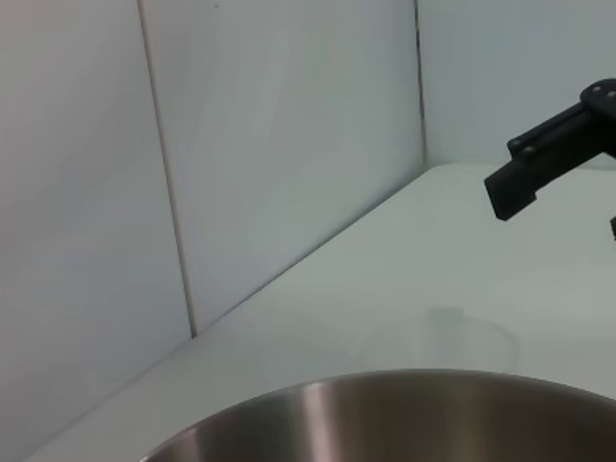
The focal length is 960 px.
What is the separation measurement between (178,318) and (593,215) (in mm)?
346

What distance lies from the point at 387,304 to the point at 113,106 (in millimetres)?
233

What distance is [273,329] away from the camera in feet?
2.115

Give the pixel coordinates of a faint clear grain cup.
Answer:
(444, 337)

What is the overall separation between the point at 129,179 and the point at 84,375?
0.390 feet

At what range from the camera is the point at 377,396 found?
38.5 centimetres

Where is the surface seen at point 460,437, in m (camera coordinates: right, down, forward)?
(0.059, 0.081, 0.379)

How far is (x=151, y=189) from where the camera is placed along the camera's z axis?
0.591 meters

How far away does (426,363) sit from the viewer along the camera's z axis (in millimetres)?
579

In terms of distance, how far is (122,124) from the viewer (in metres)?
0.563

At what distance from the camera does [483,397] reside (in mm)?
376

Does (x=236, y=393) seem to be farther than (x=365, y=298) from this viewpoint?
No

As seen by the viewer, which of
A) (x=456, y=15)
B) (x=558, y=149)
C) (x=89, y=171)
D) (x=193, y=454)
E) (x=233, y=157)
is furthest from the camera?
(x=456, y=15)

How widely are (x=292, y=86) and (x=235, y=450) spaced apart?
0.401 meters

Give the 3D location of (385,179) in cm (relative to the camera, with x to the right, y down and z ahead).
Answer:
(7.0, -4.7, 87.7)

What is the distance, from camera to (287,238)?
0.737m

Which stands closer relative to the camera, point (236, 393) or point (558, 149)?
point (558, 149)

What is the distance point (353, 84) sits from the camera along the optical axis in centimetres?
80.3
